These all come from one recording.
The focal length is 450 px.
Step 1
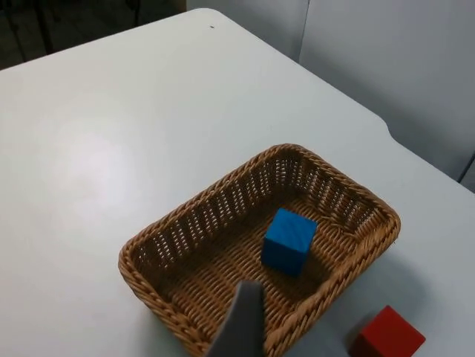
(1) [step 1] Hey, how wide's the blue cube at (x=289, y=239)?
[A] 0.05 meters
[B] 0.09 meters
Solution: [A]
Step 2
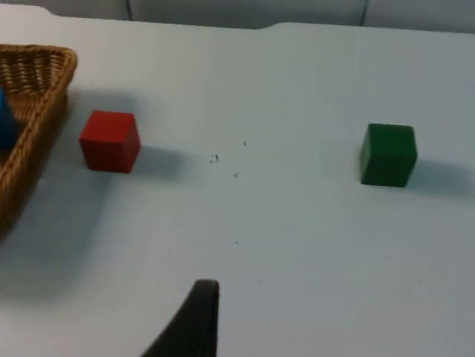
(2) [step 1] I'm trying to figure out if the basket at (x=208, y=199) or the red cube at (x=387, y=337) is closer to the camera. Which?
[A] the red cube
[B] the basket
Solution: [A]
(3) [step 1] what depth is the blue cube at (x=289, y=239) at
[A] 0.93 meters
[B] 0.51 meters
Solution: [B]
